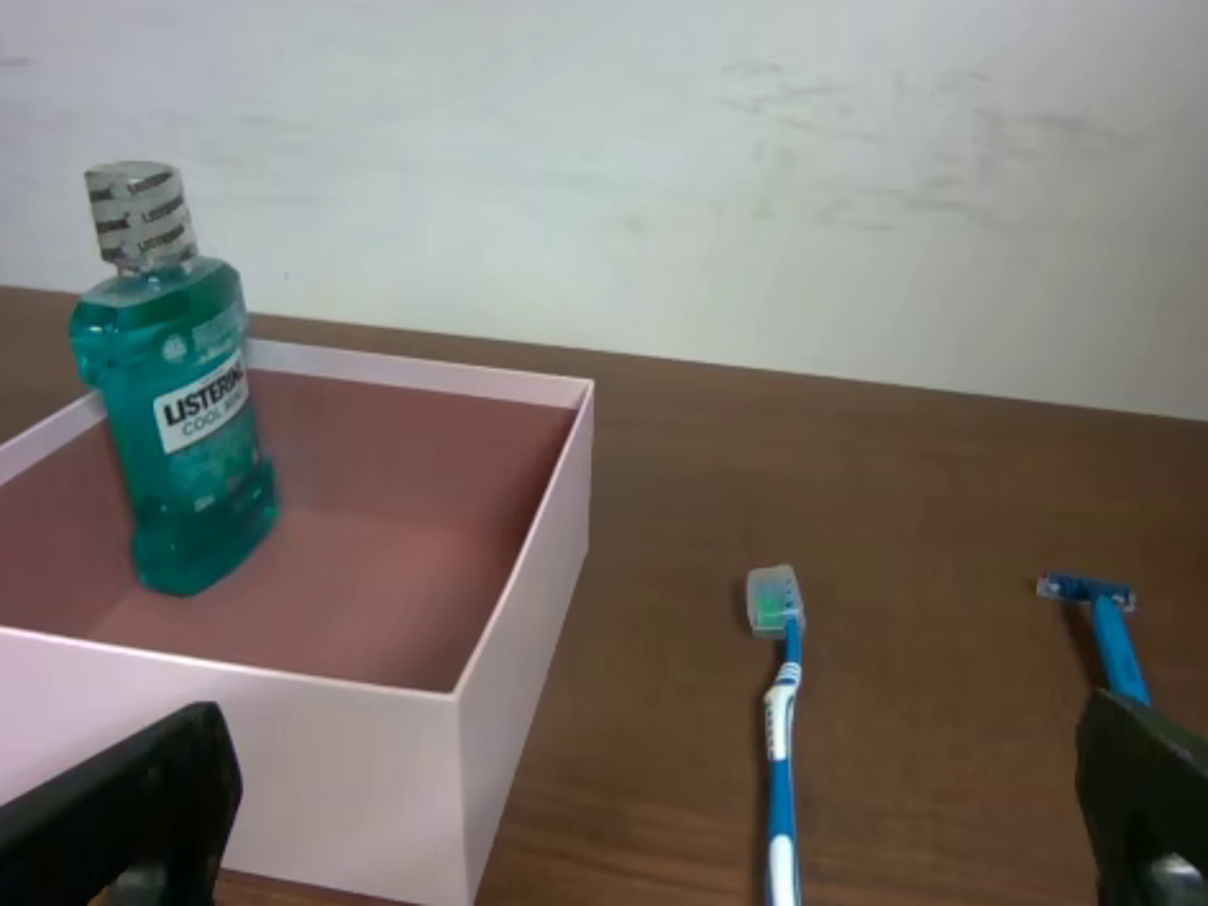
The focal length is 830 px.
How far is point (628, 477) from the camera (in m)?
0.477
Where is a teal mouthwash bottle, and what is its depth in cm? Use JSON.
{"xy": [159, 321], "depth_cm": 30.6}
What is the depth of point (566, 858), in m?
0.267
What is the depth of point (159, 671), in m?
0.207
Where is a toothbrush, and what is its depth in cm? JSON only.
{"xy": [774, 584], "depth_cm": 37.4}
